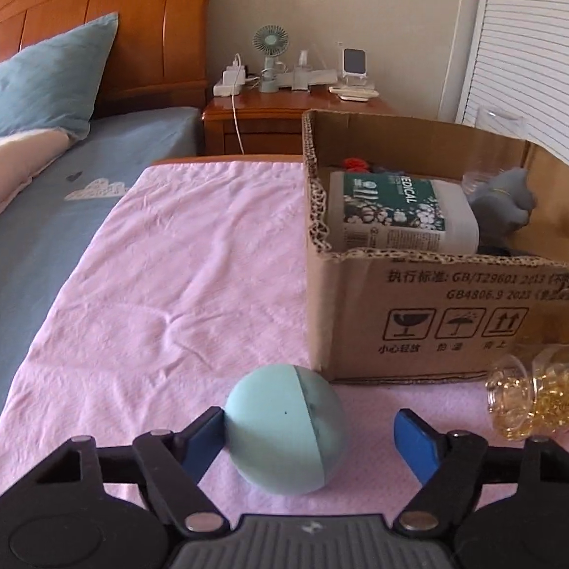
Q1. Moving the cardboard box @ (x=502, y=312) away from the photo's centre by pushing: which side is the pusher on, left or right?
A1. left

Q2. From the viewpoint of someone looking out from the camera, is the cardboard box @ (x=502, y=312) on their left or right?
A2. right

